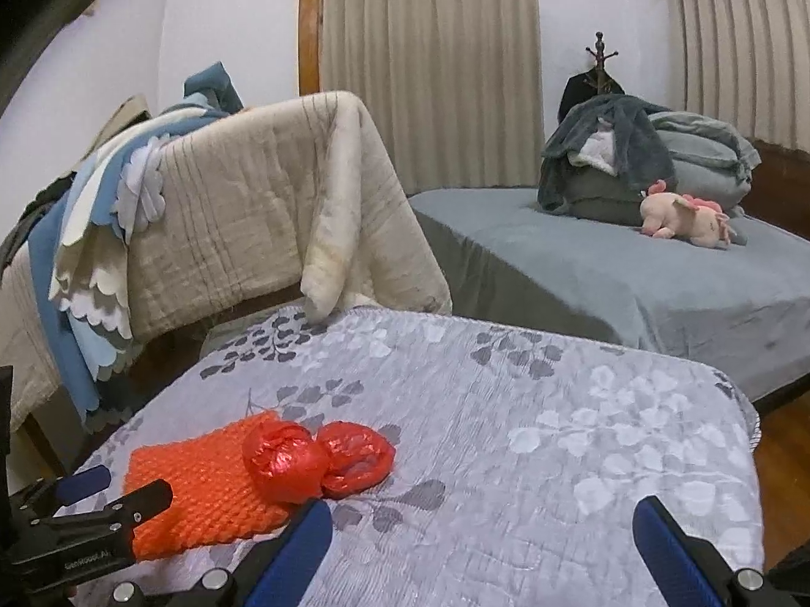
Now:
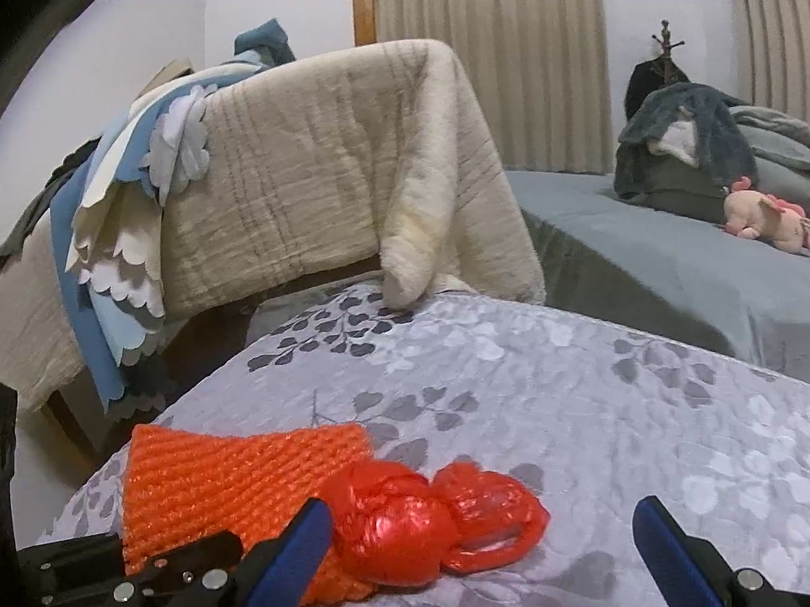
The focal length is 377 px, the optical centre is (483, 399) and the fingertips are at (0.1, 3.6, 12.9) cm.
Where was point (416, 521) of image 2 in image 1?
[302, 454]
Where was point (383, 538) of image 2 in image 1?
[282, 466]
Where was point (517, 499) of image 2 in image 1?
[369, 438]
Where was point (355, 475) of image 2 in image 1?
[264, 425]
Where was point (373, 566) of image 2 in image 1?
[276, 488]
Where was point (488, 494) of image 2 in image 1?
[348, 436]
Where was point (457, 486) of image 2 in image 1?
[329, 432]
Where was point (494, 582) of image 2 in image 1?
[357, 500]
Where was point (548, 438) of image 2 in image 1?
[410, 407]
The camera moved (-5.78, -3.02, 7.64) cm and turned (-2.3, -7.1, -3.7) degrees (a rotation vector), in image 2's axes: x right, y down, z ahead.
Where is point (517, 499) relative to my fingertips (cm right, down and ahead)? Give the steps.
In image 1: (369, 438)
Lens distortion: too large to triangulate
Estimated depth ≈ 15.5 cm
Right of the camera = (x - centre x) · depth / focal length = (517 - 483) · 15.5 / 377 = 1.4 cm
Down from the camera = (y - centre y) · depth / focal length = (499 - 399) · 15.5 / 377 = 4.1 cm
Offset = (right, down, depth) - fingertips = (1.4, 4.1, 15.5) - (0.1, 3.6, 12.9) = (1.3, 0.5, 2.6) cm
Is that point where the fingertips would close? no
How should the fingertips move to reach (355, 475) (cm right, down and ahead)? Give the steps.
In image 1: (264, 425)
Lens distortion: large, but it mostly cancels out here
Corrected for the turn = (264, 425) rotated by (2.3, 7.1, 3.7) degrees = (322, 397)
Shift in y = 397 - 475 = -78 px
Pixels from centre = 397 - 399 = -2 px
Depth = (focal length · move down - pixels from centre · move ahead) / shift = (377 · (-3.02) - (-2) · 7.64) / (-78) = (-1138.54 - (-15.28)) / (-78) = -1123.26 / (-78) = 14.4 cm
Right of the camera ≈ -5.2 cm
Down from the camera ≈ 3.1 cm
Offset = (right, down, depth) - fingertips = (-5.2, 3.1, 14.4) - (0.1, 3.6, 12.9) = (-5.3, -0.5, 1.5) cm
Is that point where the fingertips would close? no
